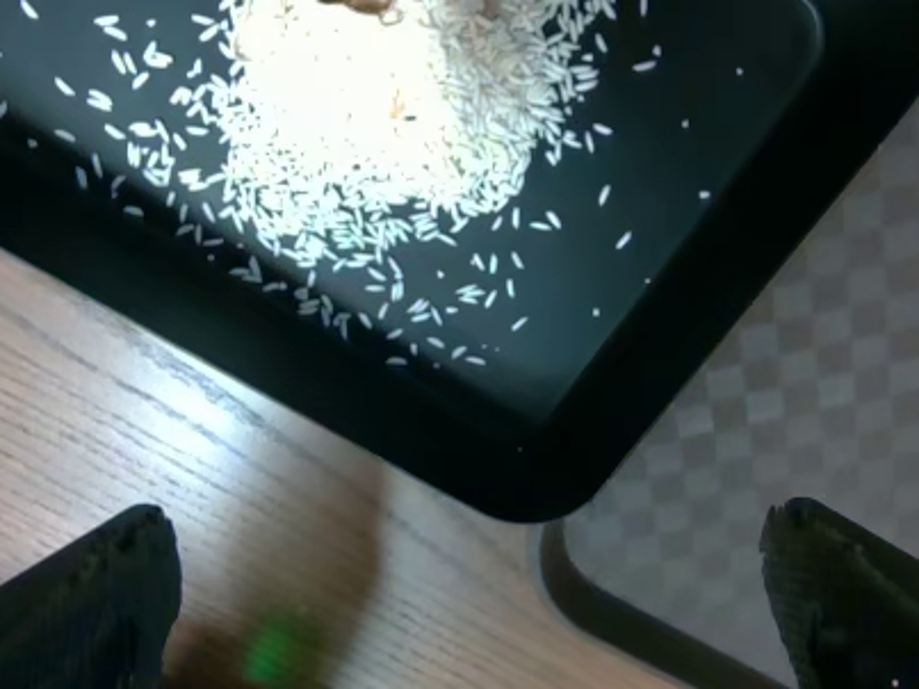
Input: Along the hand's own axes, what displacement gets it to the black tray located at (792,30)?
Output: Right: 9.7 centimetres, then up: 4.2 centimetres, then forward: 15.8 centimetres
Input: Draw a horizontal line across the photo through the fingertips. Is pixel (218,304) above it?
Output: Yes
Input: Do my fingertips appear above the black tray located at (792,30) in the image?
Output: No
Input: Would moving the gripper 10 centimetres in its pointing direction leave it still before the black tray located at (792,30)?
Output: Yes
